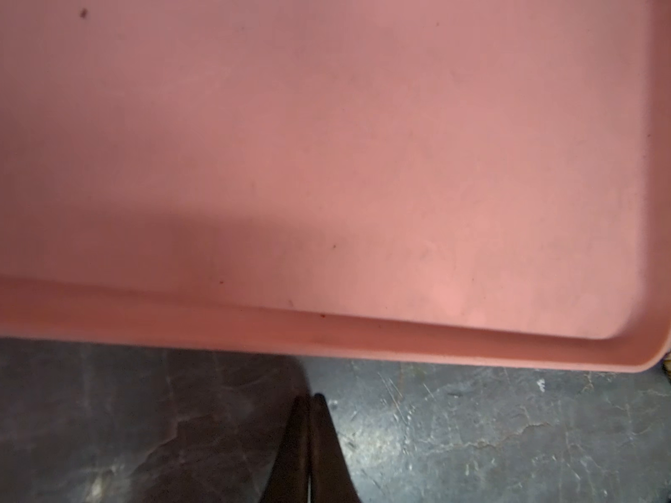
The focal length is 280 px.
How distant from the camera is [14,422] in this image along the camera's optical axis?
0.226 ft

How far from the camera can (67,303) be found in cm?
7.1

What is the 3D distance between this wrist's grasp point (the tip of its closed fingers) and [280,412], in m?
0.009

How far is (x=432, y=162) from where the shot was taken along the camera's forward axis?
115mm

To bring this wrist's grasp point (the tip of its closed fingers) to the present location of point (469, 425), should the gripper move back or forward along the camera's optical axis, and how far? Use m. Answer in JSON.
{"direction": "forward", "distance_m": 0.031}

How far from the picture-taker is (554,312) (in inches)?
5.51

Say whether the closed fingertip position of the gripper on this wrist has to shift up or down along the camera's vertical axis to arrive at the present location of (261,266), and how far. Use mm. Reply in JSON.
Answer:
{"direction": "up", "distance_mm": 45}

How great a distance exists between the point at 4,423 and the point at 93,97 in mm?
87

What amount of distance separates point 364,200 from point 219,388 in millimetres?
77

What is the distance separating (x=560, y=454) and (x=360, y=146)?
0.529 feet

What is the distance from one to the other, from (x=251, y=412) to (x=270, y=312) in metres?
0.032

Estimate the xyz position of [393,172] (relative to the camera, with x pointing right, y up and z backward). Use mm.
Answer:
(21, 28, -109)

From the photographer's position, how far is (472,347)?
0.117m

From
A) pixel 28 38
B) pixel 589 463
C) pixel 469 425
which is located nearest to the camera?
pixel 28 38

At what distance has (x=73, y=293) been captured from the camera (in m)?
0.072

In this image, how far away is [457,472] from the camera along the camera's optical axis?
12.1cm

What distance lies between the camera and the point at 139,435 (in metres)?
0.080

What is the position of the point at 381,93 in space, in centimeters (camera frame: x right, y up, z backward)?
(1.7, 5.6, -10.8)

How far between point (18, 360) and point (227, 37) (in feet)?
0.353

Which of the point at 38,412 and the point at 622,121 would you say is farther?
the point at 622,121

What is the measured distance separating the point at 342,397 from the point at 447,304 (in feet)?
0.175

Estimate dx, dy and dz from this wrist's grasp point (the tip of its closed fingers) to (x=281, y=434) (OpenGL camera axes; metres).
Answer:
(-0.009, -0.008, -0.001)

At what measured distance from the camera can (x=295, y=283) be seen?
0.314ft

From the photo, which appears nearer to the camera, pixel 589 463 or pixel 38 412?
pixel 38 412

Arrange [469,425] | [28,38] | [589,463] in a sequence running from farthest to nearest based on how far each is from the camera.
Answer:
[589,463] → [469,425] → [28,38]

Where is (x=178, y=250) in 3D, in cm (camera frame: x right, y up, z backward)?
(-4.8, 0.0, -8.2)

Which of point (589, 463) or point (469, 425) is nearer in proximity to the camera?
point (469, 425)
